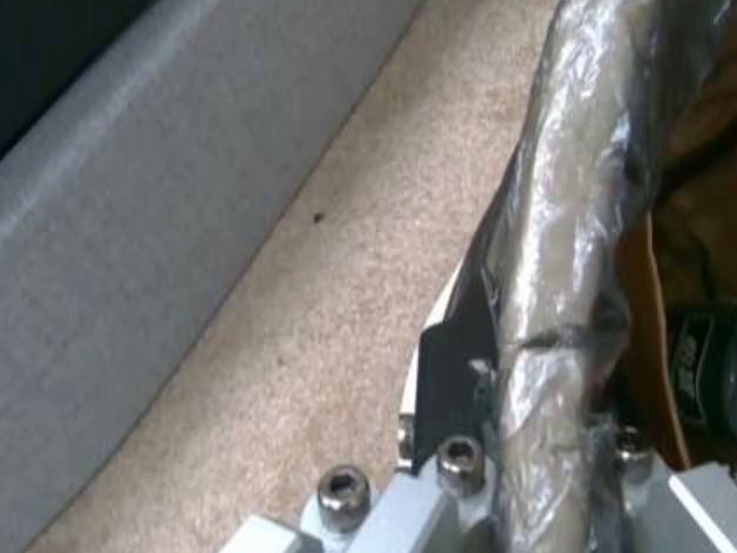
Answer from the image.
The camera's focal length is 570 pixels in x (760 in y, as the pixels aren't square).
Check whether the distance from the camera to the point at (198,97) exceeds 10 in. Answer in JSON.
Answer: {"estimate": true}
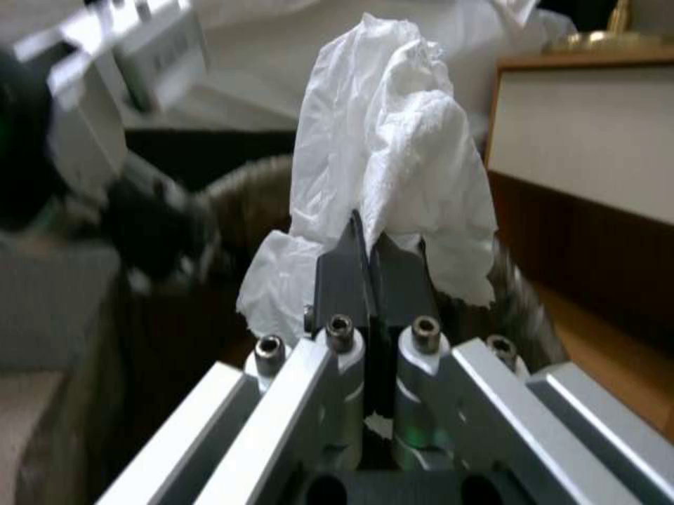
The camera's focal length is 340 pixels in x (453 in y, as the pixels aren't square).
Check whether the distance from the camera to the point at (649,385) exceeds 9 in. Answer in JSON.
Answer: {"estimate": true}
